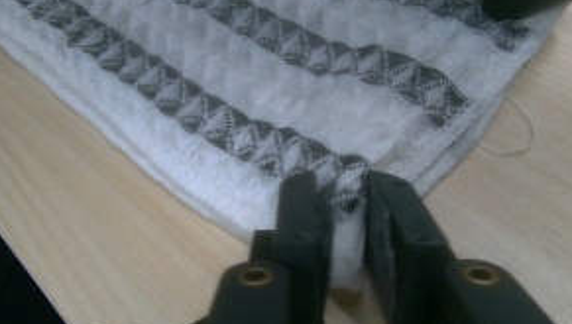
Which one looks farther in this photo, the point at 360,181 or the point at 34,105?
the point at 34,105

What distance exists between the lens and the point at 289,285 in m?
0.07

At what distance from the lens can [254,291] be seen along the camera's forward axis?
63 mm

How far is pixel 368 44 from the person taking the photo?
127mm

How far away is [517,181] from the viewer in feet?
0.37

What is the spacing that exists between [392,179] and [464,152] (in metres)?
0.03

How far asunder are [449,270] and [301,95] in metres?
0.07

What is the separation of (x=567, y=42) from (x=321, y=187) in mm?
97

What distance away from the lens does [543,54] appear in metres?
0.13

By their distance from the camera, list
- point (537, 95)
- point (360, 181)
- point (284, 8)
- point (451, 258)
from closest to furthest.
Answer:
point (451, 258)
point (360, 181)
point (537, 95)
point (284, 8)

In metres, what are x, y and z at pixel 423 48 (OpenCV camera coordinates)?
(0.039, -0.032, 0.120)

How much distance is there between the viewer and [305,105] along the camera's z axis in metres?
0.12

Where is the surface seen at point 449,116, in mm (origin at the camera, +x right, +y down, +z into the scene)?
(41, -11, 105)

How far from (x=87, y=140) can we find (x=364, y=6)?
0.10 metres

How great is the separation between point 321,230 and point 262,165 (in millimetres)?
34

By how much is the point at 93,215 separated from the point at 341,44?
91 mm

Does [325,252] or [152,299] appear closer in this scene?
[325,252]

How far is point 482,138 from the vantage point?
0.11 m

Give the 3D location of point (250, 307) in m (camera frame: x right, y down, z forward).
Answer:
(-0.005, 0.020, 0.060)

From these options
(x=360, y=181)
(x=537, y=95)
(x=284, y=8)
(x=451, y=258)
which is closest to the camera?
(x=451, y=258)

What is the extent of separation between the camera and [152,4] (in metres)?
0.17

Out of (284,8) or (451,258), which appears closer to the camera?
(451,258)

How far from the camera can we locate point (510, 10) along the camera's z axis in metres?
0.11
